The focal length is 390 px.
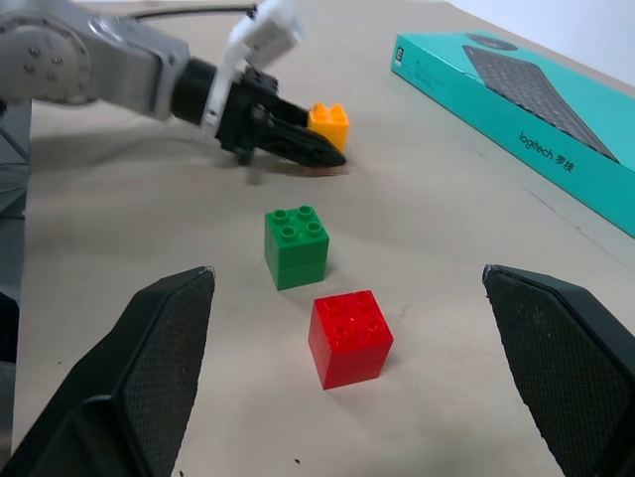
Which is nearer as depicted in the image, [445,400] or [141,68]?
[445,400]

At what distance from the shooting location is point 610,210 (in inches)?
12.49

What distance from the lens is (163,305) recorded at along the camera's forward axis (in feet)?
0.236

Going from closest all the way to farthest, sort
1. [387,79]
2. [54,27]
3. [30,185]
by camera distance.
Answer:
[54,27] → [30,185] → [387,79]

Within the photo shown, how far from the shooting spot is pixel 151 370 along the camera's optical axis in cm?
6.4

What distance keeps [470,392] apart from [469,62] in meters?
0.382

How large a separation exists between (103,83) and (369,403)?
260 mm

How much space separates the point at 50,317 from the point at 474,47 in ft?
1.703

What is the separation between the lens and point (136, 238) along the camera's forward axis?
0.840ft

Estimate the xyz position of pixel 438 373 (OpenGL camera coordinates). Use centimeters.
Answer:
(6.6, -7.2, -20.6)

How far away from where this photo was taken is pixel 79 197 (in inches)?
10.94

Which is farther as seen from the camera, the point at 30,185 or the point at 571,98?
the point at 571,98

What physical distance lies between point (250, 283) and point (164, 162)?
142 millimetres

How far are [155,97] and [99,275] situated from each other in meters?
0.131

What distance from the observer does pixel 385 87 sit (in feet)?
1.560

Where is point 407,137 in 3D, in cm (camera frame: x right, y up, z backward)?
(9.3, 9.8, -39.1)

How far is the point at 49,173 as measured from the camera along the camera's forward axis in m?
0.293

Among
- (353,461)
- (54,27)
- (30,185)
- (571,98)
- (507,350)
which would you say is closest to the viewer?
(507,350)

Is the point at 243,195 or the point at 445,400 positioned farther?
the point at 243,195

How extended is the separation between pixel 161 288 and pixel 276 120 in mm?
234

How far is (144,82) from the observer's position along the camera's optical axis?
270mm

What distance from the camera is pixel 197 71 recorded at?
0.918ft

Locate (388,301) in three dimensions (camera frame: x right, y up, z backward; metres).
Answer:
(0.045, -0.039, -0.238)
